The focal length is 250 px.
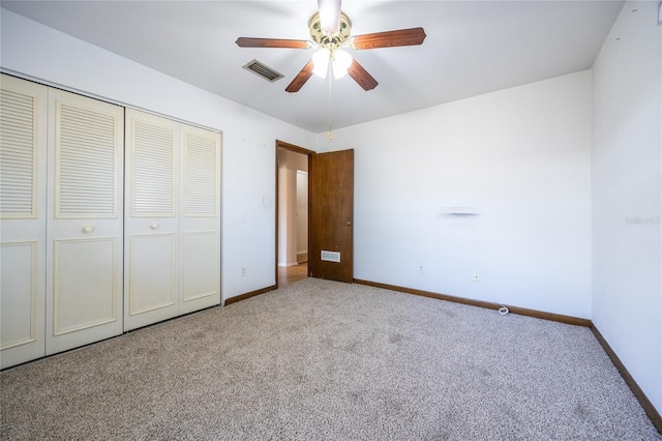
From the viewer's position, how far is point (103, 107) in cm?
217

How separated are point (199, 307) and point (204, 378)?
53.2 inches

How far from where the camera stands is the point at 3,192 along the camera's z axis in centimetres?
174

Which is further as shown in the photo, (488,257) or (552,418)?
(488,257)

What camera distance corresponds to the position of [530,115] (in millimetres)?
2686

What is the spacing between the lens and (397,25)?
1857 mm

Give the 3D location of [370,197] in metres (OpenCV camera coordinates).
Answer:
(0.62, -0.36, 3.84)

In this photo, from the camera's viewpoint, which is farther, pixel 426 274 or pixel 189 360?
pixel 426 274

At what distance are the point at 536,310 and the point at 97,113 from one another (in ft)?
15.2

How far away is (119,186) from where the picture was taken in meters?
2.25

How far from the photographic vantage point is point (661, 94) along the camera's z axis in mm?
1307

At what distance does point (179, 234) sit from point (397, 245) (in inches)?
109

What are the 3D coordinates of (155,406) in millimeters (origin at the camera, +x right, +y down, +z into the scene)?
(-993, 1051, 1403)

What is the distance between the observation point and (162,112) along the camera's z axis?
2506 millimetres

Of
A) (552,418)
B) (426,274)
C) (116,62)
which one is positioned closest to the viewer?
(552,418)

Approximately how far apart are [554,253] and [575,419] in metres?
1.78

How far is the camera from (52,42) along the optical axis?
190 centimetres

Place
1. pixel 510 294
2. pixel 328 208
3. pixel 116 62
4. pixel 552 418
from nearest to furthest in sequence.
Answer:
1. pixel 552 418
2. pixel 116 62
3. pixel 510 294
4. pixel 328 208

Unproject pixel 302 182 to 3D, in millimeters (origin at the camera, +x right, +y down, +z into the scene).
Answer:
(-699, -927, 6086)

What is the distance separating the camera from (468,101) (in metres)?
3.03

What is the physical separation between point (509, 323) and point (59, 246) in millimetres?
4061

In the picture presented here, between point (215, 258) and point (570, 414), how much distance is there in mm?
3214

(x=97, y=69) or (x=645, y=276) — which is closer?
(x=645, y=276)
